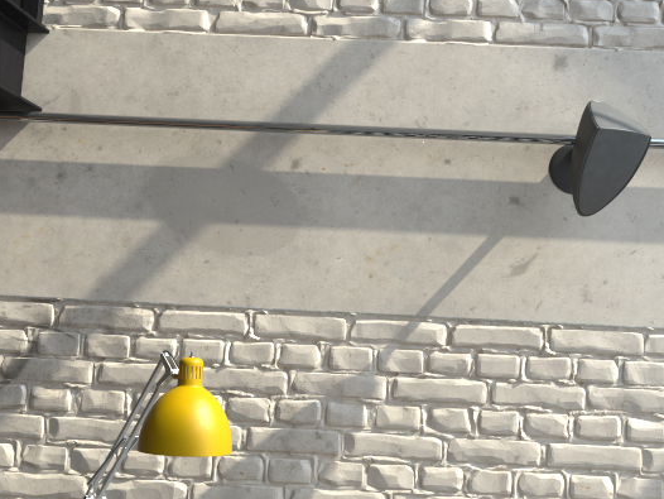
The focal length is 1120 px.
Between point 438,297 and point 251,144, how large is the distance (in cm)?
68

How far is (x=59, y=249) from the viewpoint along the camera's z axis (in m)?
3.21

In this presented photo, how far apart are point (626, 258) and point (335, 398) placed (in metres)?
0.89

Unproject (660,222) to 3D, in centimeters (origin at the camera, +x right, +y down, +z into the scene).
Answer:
(91, -7, 305)

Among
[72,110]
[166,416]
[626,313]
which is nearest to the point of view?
[166,416]

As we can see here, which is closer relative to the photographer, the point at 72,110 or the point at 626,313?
the point at 626,313

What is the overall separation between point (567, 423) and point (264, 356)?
2.78 feet

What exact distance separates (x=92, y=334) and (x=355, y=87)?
1.01 m

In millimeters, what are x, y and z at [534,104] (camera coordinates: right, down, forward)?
(572, -409, 3110)

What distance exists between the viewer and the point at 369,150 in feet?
10.3

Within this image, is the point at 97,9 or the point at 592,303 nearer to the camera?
the point at 592,303

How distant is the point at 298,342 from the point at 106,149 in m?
0.78

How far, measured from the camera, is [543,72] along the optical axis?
10.2 ft

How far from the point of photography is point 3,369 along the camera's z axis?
10.5ft

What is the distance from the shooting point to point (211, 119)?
10.3 feet

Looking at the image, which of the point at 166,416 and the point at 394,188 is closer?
the point at 166,416

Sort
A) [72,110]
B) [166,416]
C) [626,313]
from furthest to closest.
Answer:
[72,110]
[626,313]
[166,416]

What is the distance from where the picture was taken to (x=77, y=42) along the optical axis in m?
3.25

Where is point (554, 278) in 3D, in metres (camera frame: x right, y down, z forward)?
(0.62, 0.08, 3.07)

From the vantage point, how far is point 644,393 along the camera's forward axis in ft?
9.92

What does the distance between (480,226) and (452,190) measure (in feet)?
0.42

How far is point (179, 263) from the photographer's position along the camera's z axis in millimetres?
3173

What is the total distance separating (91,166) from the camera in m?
3.22
